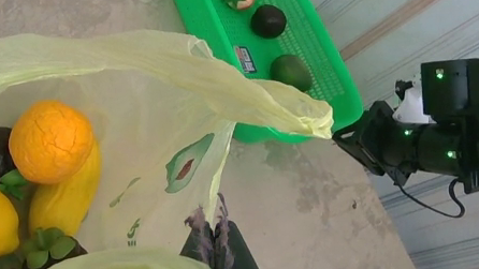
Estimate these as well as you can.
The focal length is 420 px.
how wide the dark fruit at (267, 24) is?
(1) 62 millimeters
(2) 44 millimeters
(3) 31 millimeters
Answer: 1
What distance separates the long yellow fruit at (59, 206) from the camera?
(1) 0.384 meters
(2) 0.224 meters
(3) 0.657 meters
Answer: 1
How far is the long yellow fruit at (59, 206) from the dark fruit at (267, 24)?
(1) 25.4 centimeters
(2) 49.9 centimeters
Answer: 2
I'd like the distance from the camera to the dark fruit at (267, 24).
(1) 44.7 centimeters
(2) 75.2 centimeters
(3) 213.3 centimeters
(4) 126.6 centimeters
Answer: 2
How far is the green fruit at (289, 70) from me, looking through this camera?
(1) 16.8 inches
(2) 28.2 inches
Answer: 2
